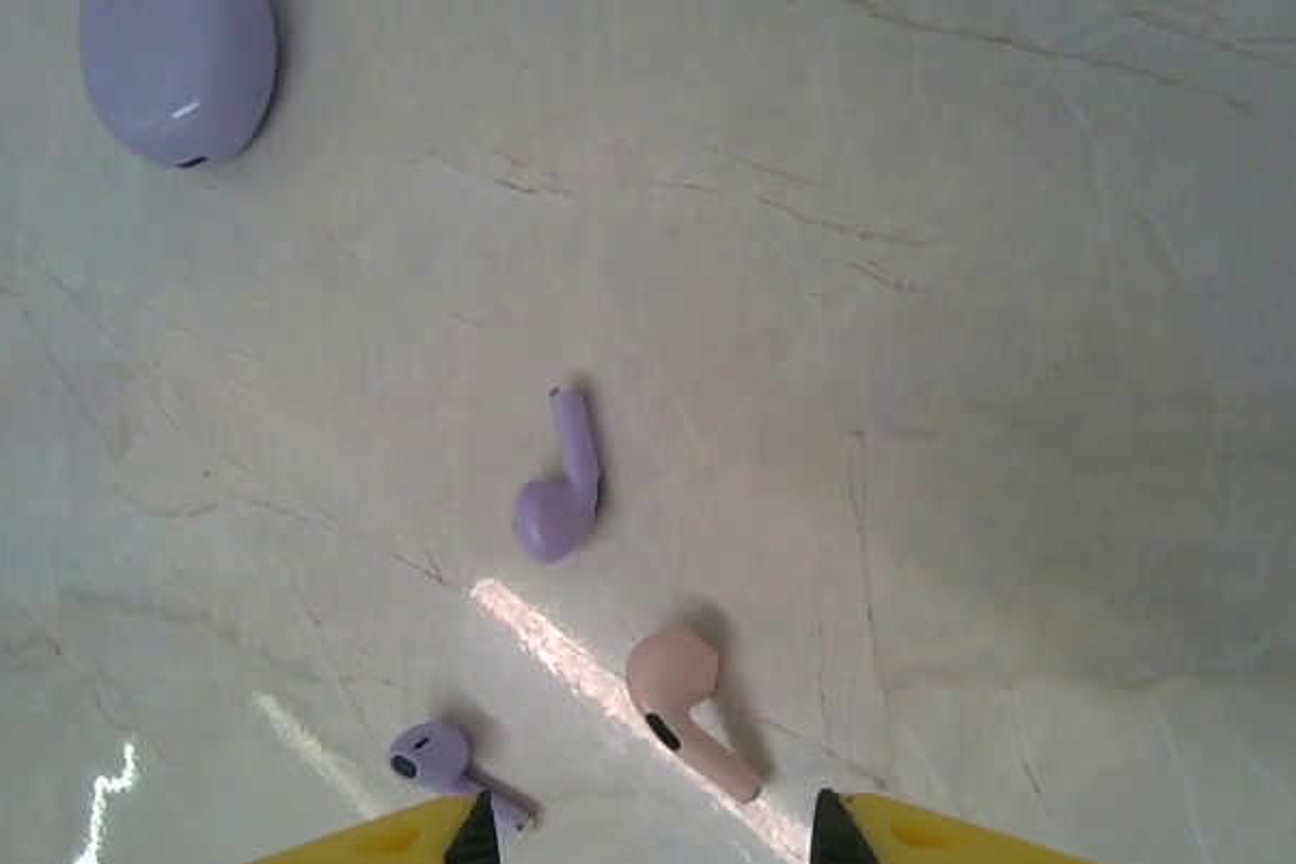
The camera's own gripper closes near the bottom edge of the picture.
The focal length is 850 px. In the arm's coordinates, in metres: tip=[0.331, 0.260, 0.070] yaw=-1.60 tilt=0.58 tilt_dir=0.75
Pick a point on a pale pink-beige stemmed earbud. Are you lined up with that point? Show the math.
Pale pink-beige stemmed earbud: pixel (680, 699)
Where the gripper would land: (794, 702)
Error right in the image: about -0.018 m
Error up in the image: about 0.001 m
Image right, in the arm's axes = (cos(yaw), sin(yaw)) = (cos(-1.60), sin(-1.60)) = (-0.029, -1.000)
Image up, in the arm's axes = (-sin(yaw), cos(yaw)) = (1.000, -0.029)
Move = error right * image right + error up * image up = -0.018 * (-0.029, -1.000) + 0.001 * (1.000, -0.029) = (0.002, 0.018) m
Goal = tip + move = (0.331, 0.260) + (0.002, 0.018) = (0.333, 0.278) m
Distance to move = sqrt(0.002^2 + 0.018^2) = 0.018 m
Lined up (within 0.02 m)? 0.018 < 0.02, so yes
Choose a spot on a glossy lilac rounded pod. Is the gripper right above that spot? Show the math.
Glossy lilac rounded pod: pixel (175, 74)
Where the gripper would land: (794, 702)
Error right in the image: about -0.124 m
Error up in the image: about 0.123 m
Image right, in the arm's axes = (cos(yaw), sin(yaw)) = (cos(-1.60), sin(-1.60)) = (-0.029, -1.000)
Image up, in the arm's axes = (-sin(yaw), cos(yaw)) = (1.000, -0.029)
Move = error right * image right + error up * image up = -0.124 * (-0.029, -1.000) + 0.123 * (1.000, -0.029) = (0.127, 0.120) m
Goal = tip + move = (0.331, 0.260) + (0.127, 0.120) = (0.458, 0.380) m
Distance to move = sqrt(0.127^2 + 0.120^2) = 0.175 m
Lined up (within 0.02 m)? 0.175 >= 0.02, so no
